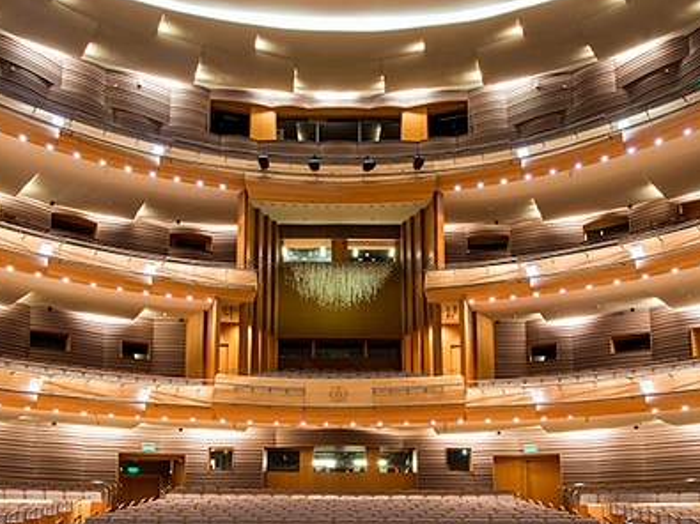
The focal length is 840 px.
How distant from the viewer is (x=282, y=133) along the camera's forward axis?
2729 cm

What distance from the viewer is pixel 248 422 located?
68.5 feet

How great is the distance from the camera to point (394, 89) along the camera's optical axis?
87.3 feet

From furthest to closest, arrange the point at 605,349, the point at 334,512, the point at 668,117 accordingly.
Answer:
the point at 605,349
the point at 668,117
the point at 334,512

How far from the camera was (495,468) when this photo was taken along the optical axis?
74.7 feet

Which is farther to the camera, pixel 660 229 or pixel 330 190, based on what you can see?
pixel 330 190

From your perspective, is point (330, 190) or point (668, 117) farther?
point (330, 190)

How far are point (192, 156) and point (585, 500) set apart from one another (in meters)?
13.4

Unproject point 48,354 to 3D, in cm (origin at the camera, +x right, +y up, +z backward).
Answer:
(-821, -251, -2306)

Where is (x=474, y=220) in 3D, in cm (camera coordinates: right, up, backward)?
(376, 128, -2557)

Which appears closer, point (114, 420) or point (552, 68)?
point (114, 420)

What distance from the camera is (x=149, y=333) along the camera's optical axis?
81.1ft

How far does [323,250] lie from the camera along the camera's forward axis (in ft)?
86.1

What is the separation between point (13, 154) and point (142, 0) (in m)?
5.62

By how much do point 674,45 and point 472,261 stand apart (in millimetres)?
8317

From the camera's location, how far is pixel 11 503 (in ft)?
48.0

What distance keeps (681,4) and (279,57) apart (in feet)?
37.4

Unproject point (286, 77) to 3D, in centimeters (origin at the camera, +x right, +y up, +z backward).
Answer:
(-199, 579, -2600)

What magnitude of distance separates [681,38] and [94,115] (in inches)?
664

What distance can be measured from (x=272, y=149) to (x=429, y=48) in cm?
563

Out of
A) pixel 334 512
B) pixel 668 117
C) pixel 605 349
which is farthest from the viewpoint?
pixel 605 349

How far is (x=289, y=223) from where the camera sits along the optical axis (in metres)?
25.9

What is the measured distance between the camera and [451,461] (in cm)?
2283
